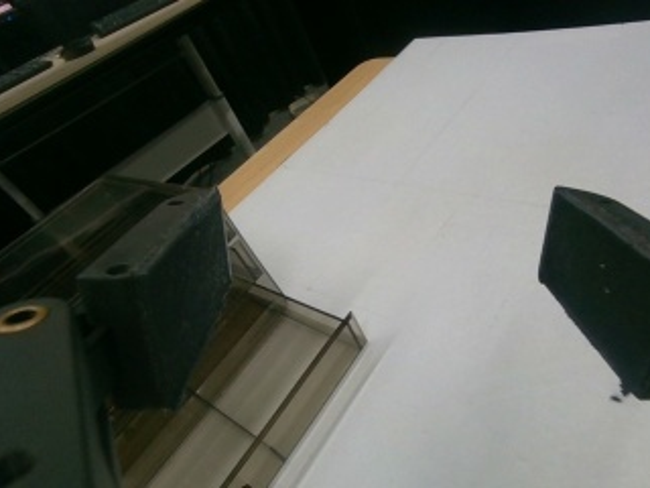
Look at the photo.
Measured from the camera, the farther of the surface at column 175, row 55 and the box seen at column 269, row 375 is the surface at column 175, row 55.
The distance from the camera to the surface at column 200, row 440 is 0.26m.
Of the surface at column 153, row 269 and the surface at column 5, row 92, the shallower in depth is the surface at column 153, row 269.
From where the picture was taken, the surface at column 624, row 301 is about 0.08m away.
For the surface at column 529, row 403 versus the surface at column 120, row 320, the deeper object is the surface at column 529, row 403.
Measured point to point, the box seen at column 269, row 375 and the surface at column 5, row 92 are 1.17m apart.
